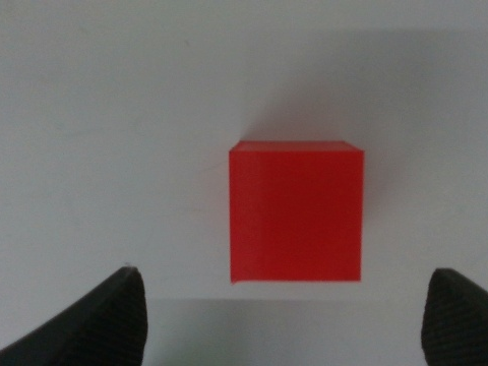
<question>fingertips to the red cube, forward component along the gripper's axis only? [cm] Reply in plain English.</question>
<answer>5.7 centimetres ahead.</answer>
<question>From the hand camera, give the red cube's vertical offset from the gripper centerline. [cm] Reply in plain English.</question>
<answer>The red cube is 1.4 centimetres up.</answer>
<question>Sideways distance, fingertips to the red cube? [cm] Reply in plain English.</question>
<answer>Roughly 0.7 centimetres right.</answer>
